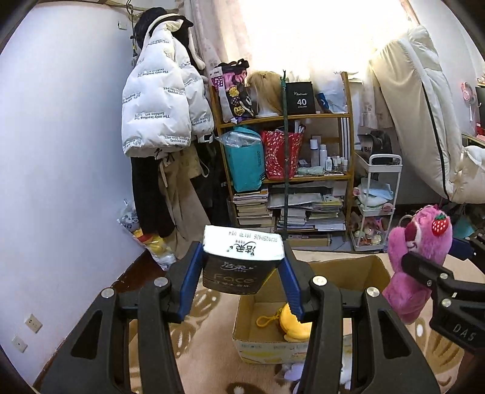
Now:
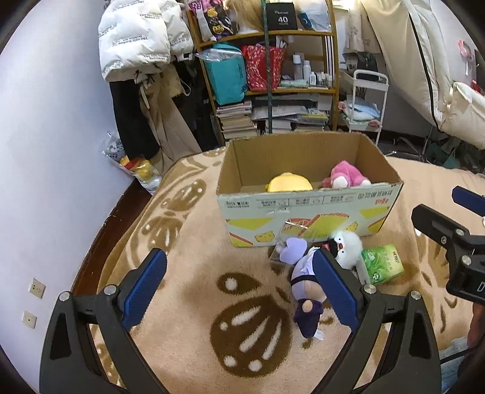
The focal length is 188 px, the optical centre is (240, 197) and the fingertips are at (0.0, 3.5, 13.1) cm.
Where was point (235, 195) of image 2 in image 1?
[250, 341]
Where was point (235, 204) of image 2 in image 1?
[250, 346]
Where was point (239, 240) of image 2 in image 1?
[249, 360]
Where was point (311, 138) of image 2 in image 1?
[325, 267]
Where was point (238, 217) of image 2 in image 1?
[251, 351]
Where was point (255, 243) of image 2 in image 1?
[264, 362]
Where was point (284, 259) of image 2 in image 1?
[288, 377]
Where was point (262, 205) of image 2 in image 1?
[273, 348]
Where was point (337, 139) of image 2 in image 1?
[350, 264]
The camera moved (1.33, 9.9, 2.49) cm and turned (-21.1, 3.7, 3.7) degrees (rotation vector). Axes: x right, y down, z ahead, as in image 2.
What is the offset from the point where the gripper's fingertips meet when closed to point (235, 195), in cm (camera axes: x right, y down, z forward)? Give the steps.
Same point in image 1: (250, 341)
Lens distortion: too large to triangulate
Depth ≈ 20.1 cm
Right of the camera ≈ -0.4 cm
Down from the camera ≈ -0.3 cm
Offset = (right, down, depth) − fingertips = (-0.4, -0.3, 20.1) − (0.0, 3.5, 13.1) = (-0.4, -3.8, 7.0) cm
Is that point where the fingertips would close? no
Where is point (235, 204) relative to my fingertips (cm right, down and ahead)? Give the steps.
Same point in image 1: (250, 346)
Lens distortion: too large to triangulate
Depth ≈ 20.8 cm
Right of the camera ≈ -0.4 cm
Down from the camera ≈ 0.8 cm
Offset = (right, down, depth) − fingertips = (-0.4, 0.8, 20.8) − (0.0, 3.5, 13.1) = (-0.4, -2.7, 7.7) cm
Is that point where the fingertips would close? no
